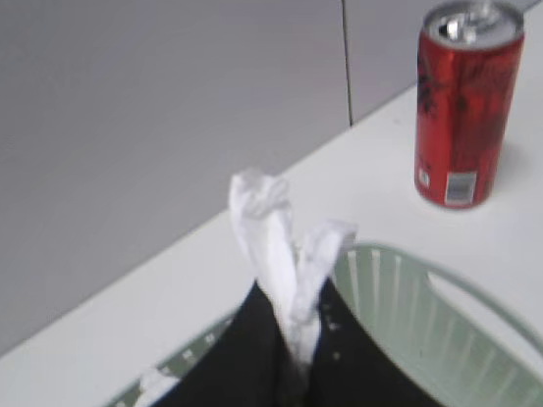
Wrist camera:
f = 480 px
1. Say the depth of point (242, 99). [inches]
13.2 inches.
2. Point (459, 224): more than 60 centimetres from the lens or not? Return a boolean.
False
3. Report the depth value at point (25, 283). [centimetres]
32.0 centimetres.
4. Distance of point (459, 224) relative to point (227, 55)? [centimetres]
18.8 centimetres.
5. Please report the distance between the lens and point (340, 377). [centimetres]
7.6 centimetres.
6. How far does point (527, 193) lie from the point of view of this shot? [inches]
12.9 inches.
